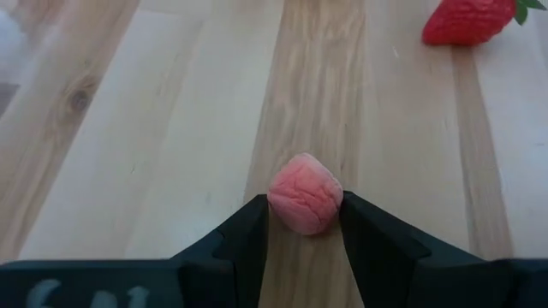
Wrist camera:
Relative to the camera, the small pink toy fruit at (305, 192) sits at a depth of 4 inches.
